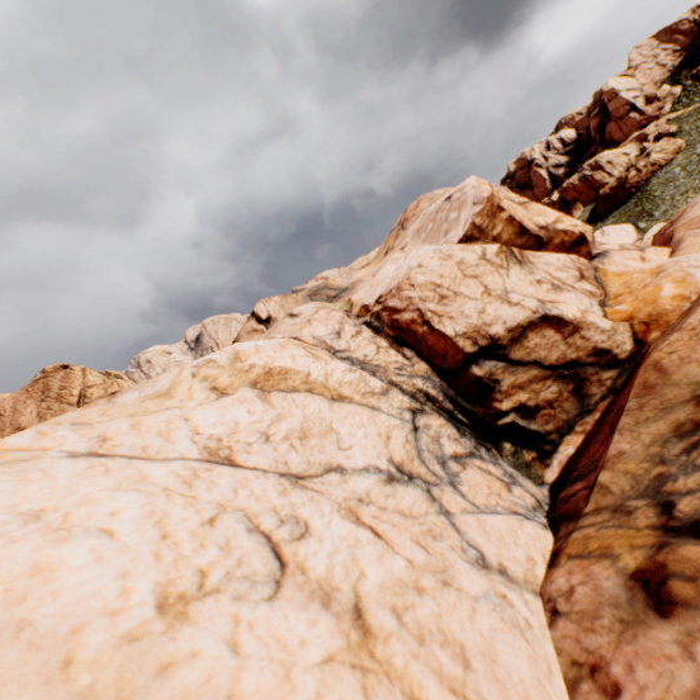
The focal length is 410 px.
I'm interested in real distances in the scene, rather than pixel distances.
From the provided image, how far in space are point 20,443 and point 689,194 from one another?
65331 mm

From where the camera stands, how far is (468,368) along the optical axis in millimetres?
13724

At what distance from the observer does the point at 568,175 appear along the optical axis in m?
74.3

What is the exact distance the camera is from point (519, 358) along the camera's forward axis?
13.4m

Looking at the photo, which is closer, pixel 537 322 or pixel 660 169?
pixel 537 322

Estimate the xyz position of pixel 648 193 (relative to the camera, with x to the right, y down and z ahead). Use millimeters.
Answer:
(37475, -19596, 54101)

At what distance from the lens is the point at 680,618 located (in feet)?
17.7

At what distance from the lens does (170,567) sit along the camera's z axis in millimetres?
5371

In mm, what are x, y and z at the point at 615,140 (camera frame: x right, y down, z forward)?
(42792, -33799, 69580)

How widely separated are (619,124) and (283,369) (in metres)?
80.8

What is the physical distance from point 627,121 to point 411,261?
73984 mm

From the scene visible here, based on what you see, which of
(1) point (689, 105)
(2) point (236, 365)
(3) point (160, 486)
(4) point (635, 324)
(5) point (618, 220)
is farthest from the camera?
(1) point (689, 105)

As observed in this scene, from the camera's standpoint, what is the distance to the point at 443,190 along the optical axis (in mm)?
25269

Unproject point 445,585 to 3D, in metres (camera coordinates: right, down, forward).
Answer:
(1.70, 4.23, 7.20)

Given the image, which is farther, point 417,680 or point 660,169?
point 660,169

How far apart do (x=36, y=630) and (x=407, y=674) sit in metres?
4.41

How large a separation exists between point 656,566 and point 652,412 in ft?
14.1

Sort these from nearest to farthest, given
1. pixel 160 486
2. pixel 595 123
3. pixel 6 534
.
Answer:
pixel 6 534 → pixel 160 486 → pixel 595 123

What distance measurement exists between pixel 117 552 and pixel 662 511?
9.04 metres

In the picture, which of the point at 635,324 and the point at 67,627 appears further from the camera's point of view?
the point at 635,324

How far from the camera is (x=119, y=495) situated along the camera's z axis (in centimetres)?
626

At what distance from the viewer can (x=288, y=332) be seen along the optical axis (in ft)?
49.5

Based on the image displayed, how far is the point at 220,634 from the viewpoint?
4.70m
